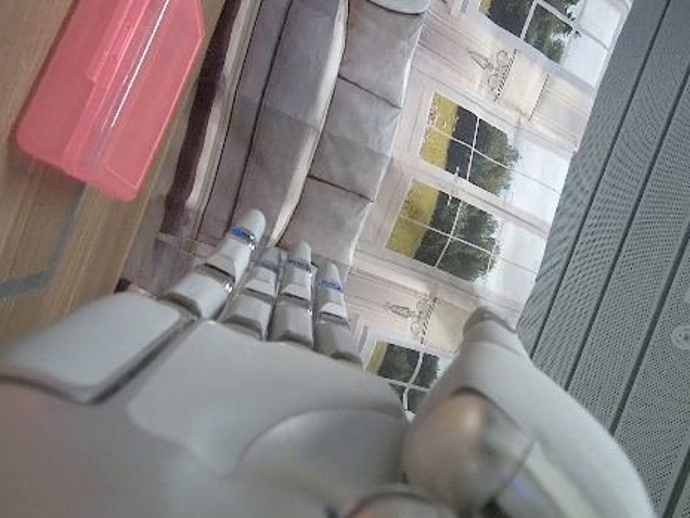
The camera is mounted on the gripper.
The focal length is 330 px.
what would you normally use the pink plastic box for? it's for storing and carrying small items.
Check whether the distance from the camera to pixel (189, 161) exceeds 98 centimeters. nope
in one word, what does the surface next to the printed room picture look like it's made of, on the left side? wood
Given 60 centimeters, is the pink plastic box at (121, 85) nearer the camera than that? yep
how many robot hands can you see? just one
